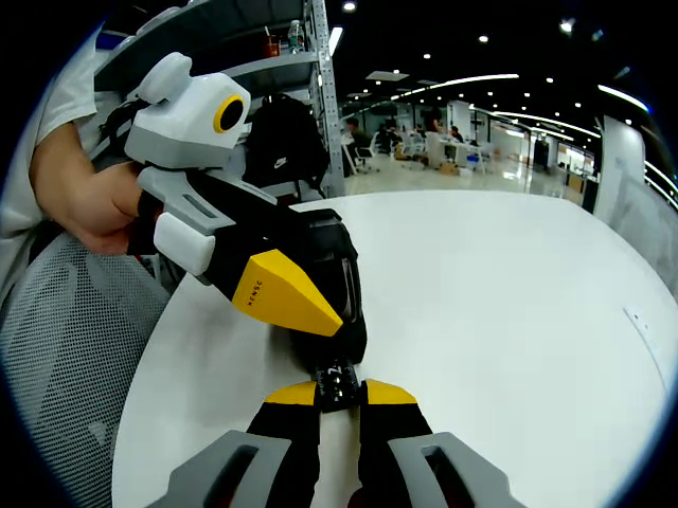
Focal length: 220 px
(1) When you look at this photo, can you tell me which of the two, point (x=504, y=368) or point (x=388, y=319), is positioned farther away from the camera that took it? Format: JSON
Solution: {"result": "point (x=388, y=319)"}
(2) How far would I have to move to get from point (x=378, y=125) to the blade near (x=336, y=379) in a straight line? Use centimeters. Format: JSON
Solution: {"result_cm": 590.3}
(3) Tell me how far into the scene the blade near (x=336, y=379) sits, measured from the camera. Use centimeters. Format: JSON
Solution: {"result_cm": 11.4}
(4) What's the spatial distance between point (x=469, y=430) and point (x=385, y=405)? Use centimeters. Format: JSON
Solution: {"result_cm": 7.5}
(5) how far between point (x=504, y=368) and point (x=522, y=298)
Use centimeters. Format: JSON
Solution: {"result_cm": 9.3}
(6) How much is the distance from point (x=388, y=319) to point (x=376, y=400)? Use centimeters. Format: JSON
Solution: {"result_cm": 10.1}
(7) Point (x=378, y=125) is how far from the camera? Use centimeters. Format: JSON
Solution: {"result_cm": 471.7}
(8) Find the depth of point (x=385, y=405). Use centimeters. Format: JSON
Solution: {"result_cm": 7.6}
